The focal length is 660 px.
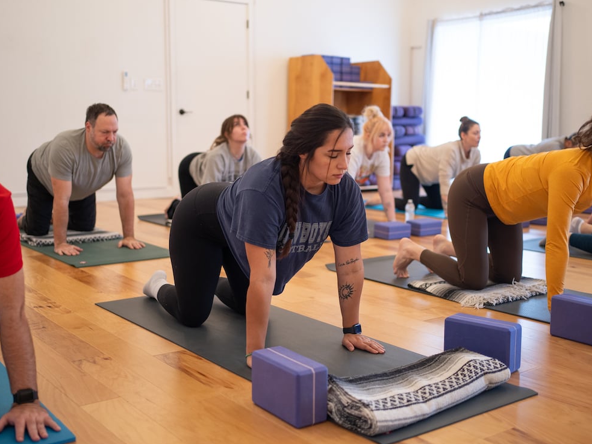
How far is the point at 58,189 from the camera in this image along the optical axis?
374 centimetres

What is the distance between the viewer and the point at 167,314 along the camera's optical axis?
2.69m

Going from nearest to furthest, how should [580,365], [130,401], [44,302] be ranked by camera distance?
1. [130,401]
2. [580,365]
3. [44,302]

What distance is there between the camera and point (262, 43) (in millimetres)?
7349

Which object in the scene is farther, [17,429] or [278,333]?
[278,333]

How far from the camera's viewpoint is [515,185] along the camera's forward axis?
9.08ft

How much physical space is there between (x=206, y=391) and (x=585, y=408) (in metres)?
1.05

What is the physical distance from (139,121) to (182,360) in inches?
192

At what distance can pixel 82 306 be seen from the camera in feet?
9.22

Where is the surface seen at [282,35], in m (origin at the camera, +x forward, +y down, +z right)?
(7.48, -2.11, -0.16)

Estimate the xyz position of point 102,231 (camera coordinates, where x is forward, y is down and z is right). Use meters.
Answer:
(4.52, 0.07, -1.33)

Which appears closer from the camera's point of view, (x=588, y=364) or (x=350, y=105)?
(x=588, y=364)

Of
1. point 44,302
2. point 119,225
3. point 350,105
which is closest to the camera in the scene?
point 44,302

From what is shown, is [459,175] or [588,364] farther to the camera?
[459,175]

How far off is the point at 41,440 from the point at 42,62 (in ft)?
17.0

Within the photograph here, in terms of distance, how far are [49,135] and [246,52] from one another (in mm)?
2339

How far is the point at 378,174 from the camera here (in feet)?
16.0

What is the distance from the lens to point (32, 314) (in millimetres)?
2657

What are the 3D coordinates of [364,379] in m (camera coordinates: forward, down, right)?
(1.83, 0.44, 0.19)

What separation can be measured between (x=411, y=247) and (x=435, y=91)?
17.2ft

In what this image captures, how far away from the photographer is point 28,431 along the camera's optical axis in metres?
1.55

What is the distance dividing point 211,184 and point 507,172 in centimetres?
131

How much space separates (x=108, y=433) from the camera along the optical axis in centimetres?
163
